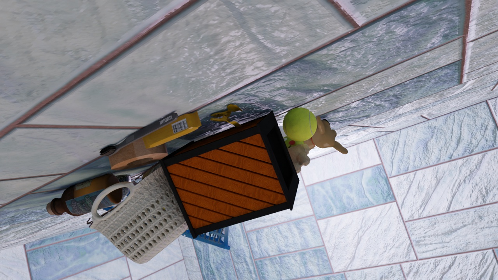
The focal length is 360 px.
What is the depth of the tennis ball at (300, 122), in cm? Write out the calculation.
Endpoints: (300, 107), (300, 141)
Real size ~ 6.6 cm
Apparent size = 141 - 107 = 34 px
Depth = focal length * real size / apparent size = 360 * 6.6 / 34 = 69.9 cm
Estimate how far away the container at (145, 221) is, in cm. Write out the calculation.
Endpoints: (90, 227), (171, 191)
Real size ~ 17.6 cm
Apparent size = sqrt((171 - 90)**2 + (227 - 191)**2) = 89 px
Depth = focal length * real size / apparent size = 360 * 17.6 / 89 = 71.2 cm
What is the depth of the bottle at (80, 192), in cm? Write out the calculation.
Endpoints: (48, 212), (121, 188)
Real size ~ 16.9 cm
Apparent size = sqrt((121 - 48)**2 + (212 - 188)**2) = 77 px
Depth = focal length * real size / apparent size = 360 * 16.9 / 77 = 79.0 cm
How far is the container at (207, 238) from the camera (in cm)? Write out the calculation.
Endpoints: (104, 208), (228, 241)
Real size ~ 38.7 cm
Apparent size = sqrt((228 - 104)**2 + (241 - 208)**2) = 128 px
Depth = focal length * real size / apparent size = 360 * 38.7 / 128 = 108.8 cm
